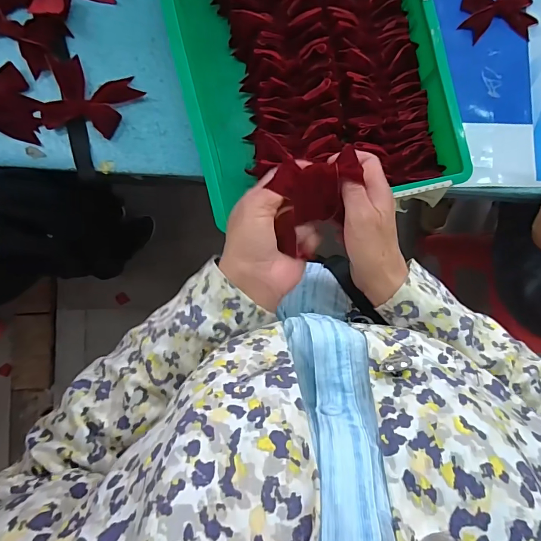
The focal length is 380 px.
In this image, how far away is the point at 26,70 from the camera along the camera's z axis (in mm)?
575

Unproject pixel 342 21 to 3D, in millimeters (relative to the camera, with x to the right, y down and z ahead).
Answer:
(105, -357, 511)

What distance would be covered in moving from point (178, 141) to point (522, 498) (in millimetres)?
576

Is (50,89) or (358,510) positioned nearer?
(358,510)

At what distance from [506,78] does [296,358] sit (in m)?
0.634

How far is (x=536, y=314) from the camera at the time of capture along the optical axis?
26.48 inches

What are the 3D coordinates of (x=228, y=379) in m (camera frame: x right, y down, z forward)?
(-0.023, 0.064, 0.239)

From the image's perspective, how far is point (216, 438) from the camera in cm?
20.1

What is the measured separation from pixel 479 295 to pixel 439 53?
2.323 feet

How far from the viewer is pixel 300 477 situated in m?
0.184

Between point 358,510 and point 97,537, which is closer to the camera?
point 358,510

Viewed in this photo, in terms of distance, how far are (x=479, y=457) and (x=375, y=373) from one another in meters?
0.073

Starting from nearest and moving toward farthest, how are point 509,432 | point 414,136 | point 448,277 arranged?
point 509,432
point 414,136
point 448,277

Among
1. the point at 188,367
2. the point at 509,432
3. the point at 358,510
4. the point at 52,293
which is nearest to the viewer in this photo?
the point at 358,510

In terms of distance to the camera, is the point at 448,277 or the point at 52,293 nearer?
the point at 448,277

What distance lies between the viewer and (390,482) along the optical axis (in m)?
0.186

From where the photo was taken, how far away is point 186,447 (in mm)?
199

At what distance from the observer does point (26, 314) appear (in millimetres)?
1316

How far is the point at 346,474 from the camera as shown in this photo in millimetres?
183

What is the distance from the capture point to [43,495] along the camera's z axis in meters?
0.250

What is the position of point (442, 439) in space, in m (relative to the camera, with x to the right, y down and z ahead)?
(0.087, 0.084, 0.188)

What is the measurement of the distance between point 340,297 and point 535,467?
0.674ft

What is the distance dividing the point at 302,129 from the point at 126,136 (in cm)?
26.1
